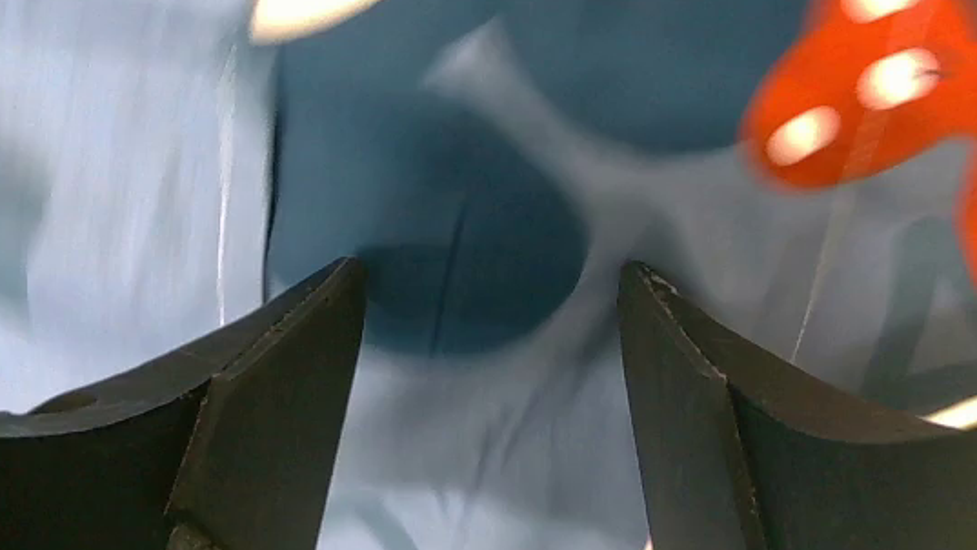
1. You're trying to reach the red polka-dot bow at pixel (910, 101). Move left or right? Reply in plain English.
Right.
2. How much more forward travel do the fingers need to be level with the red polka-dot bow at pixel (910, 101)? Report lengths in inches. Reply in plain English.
About 0.5 inches, forward only.
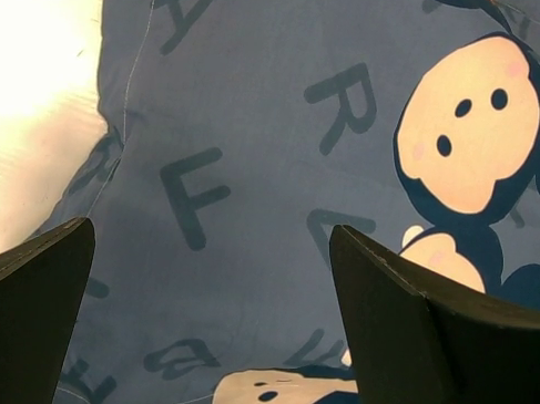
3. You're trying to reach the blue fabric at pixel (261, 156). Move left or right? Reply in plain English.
Right.
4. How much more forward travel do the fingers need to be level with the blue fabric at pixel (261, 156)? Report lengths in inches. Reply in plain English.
About 4.2 inches, forward only.
